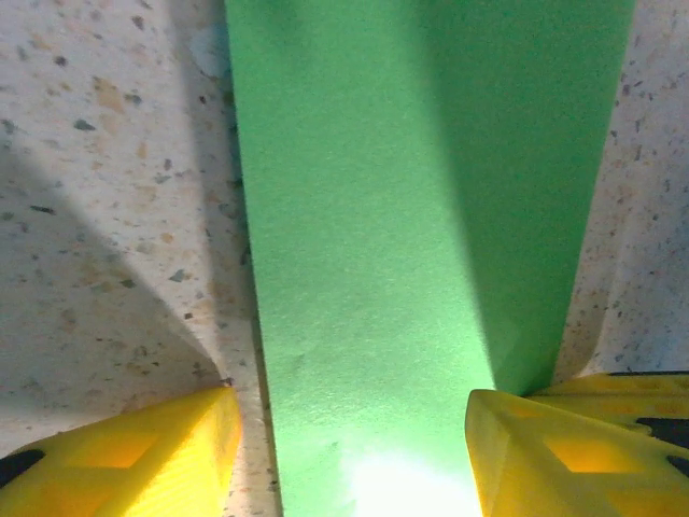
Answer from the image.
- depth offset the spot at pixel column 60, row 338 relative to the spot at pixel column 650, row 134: -0.050 m
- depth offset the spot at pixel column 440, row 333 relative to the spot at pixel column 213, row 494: 0.032 m
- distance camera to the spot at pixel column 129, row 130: 0.069 m
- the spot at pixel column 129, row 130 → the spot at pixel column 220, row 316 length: 0.038 m
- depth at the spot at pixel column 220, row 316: 0.086 m
